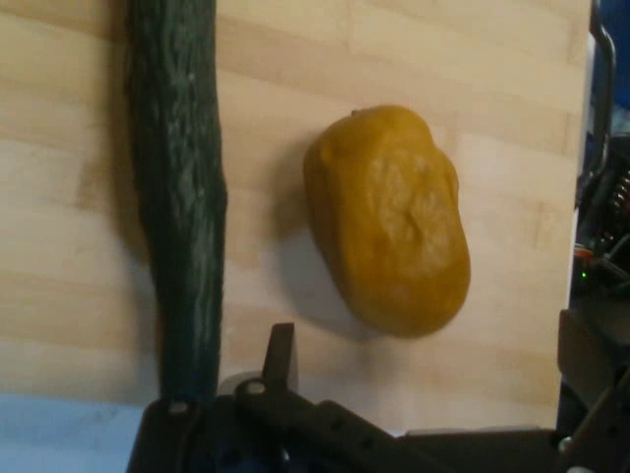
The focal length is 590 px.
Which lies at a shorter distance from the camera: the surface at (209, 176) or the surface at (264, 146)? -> The surface at (209, 176).
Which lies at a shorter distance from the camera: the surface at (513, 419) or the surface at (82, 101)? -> The surface at (82, 101).
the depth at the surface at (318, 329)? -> 10.0 inches.
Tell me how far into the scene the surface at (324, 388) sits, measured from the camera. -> 10.0 inches.
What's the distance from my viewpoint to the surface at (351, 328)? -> 10.2 inches.
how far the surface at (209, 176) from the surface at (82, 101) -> 2.5 inches.
